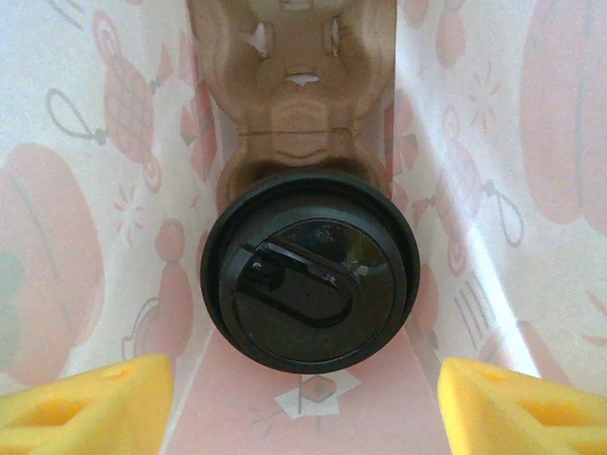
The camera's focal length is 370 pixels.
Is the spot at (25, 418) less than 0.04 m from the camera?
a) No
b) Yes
a)
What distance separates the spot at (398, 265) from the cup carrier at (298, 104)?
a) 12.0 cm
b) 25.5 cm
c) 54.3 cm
a)
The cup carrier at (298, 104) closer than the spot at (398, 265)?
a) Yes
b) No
b)
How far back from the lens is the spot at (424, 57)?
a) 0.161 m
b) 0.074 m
a)
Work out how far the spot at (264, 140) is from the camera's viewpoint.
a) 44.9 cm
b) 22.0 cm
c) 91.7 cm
b)
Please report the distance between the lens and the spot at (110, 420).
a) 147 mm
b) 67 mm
b)
